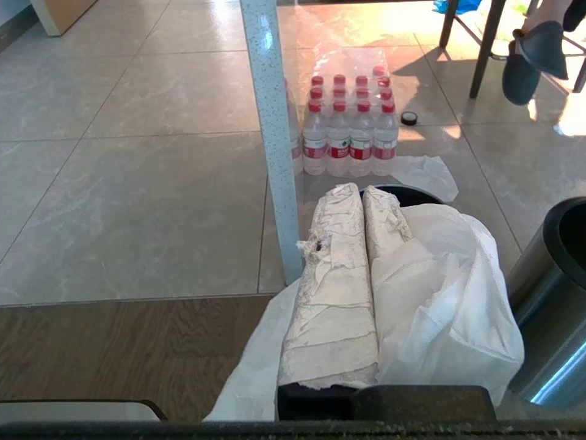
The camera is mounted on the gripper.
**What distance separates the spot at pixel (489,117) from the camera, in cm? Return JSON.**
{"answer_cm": 130.1}

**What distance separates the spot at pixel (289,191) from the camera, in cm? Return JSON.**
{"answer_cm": 67.9}

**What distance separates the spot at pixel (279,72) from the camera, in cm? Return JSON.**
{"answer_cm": 52.8}

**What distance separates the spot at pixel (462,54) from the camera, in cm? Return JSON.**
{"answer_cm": 162.8}

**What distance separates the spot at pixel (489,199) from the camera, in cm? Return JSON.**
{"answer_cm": 102.6}

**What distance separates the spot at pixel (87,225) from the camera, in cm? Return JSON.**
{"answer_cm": 105.9}

